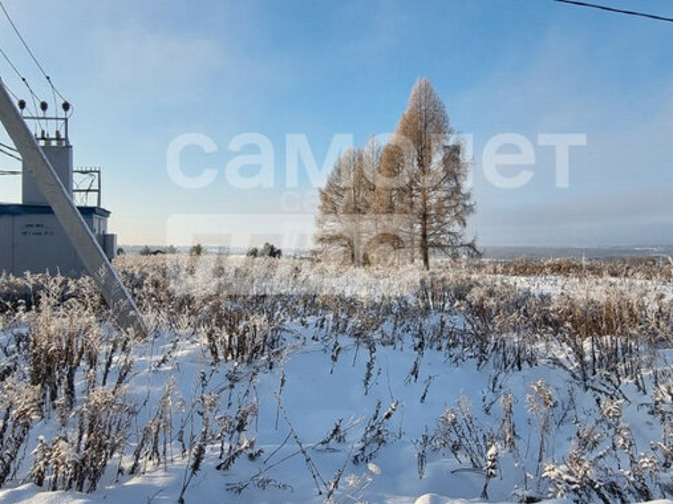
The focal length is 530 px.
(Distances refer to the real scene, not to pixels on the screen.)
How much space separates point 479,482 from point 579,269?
1419 cm

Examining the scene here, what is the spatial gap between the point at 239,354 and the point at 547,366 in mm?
3275

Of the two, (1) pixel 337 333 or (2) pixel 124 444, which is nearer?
(2) pixel 124 444

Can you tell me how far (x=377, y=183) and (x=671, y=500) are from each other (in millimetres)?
19643

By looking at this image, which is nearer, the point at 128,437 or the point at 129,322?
the point at 128,437

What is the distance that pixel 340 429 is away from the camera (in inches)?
152

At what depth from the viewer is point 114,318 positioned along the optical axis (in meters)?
5.99

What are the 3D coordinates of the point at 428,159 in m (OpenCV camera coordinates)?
(3.73, -3.60, 20.93)

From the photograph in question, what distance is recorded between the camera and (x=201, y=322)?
21.5ft

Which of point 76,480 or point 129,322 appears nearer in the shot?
point 76,480

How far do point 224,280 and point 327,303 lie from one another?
2.74 meters

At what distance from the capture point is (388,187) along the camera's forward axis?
21.3 metres

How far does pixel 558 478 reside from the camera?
274cm

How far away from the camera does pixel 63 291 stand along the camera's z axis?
7.07 meters

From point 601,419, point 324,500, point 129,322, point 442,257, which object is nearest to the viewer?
point 324,500

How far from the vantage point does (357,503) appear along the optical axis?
263 centimetres

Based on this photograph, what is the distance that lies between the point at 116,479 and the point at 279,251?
18.3m

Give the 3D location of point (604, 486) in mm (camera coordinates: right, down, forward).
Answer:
(1477, 1283, 2783)

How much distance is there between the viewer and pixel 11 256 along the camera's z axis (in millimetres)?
9436

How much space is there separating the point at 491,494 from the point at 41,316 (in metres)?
4.02

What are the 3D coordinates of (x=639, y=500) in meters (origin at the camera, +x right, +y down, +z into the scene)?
(1.62, 1.33, 2.69)

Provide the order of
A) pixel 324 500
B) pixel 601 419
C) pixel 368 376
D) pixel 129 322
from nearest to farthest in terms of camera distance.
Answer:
1. pixel 324 500
2. pixel 601 419
3. pixel 368 376
4. pixel 129 322

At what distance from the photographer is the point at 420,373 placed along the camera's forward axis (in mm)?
5327
